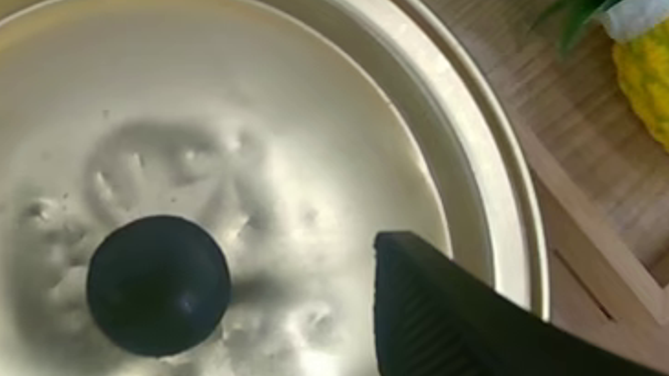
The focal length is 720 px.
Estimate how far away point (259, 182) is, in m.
0.154
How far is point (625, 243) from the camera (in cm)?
23.0
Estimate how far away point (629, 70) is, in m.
0.213
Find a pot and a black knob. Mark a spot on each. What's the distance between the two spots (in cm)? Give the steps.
Pot: at (87, 66), depth ≈ 15.8 cm
Black knob: at (160, 281), depth ≈ 12.2 cm
Offset across the image ≈ 4.4 cm
Depth offset = 15.8 - 12.2 = 3.6 cm
Straight-line distance = √(offset across the image² + depth offset²) = √(4.4² + 3.6²) = 5.7 cm
